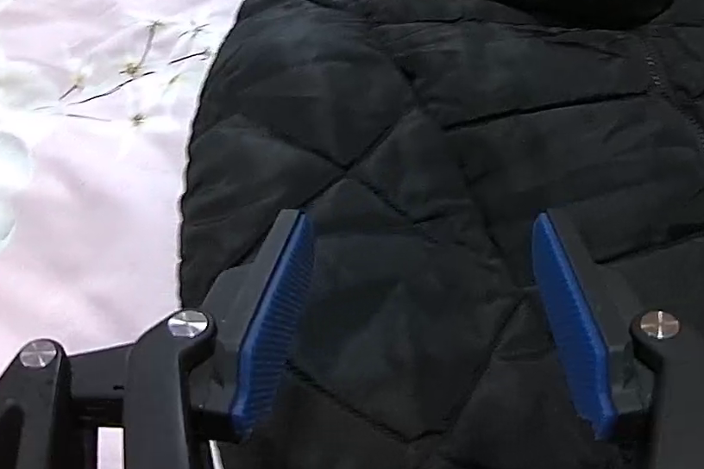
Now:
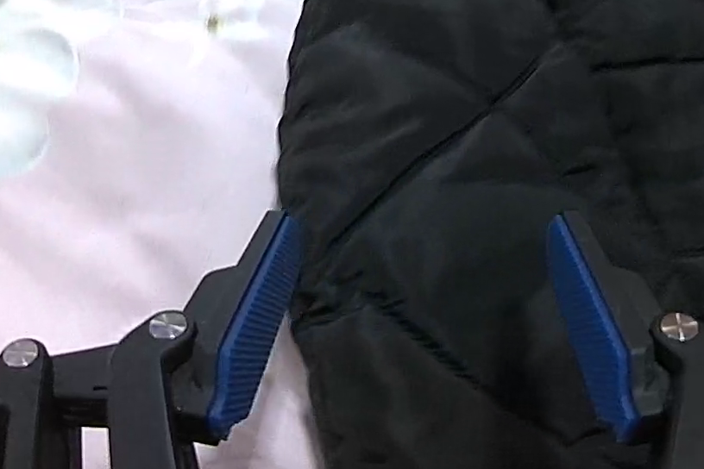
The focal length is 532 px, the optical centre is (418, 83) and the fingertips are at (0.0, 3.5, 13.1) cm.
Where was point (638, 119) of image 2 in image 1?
[489, 167]
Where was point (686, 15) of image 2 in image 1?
[542, 66]
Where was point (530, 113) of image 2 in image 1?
[381, 175]
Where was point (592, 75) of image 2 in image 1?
[444, 134]
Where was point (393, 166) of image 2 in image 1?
[259, 228]
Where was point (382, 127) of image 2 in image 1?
[253, 197]
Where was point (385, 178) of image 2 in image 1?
[251, 238]
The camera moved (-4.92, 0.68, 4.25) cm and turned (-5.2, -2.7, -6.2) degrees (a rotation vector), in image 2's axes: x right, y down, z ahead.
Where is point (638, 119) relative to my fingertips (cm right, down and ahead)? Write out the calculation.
In image 1: (489, 167)
Lens distortion: too large to triangulate
Estimated depth ≈ 20.4 cm
Right of the camera ≈ 9.0 cm
Down from the camera ≈ 1.5 cm
Offset = (right, down, depth) - fingertips = (9.0, 1.5, 20.4) - (0.0, 3.5, 13.1) = (9.0, -2.0, 7.3) cm
Between the fingers? no
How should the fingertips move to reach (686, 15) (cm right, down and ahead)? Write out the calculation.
In image 1: (542, 66)
Lens distortion: too large to triangulate
Estimated depth ≈ 23.7 cm
Right of the camera ≈ 13.2 cm
Down from the camera ≈ -3.3 cm
Offset = (right, down, depth) - fingertips = (13.2, -3.3, 23.7) - (0.0, 3.5, 13.1) = (13.2, -6.8, 10.6) cm
Between the fingers? no
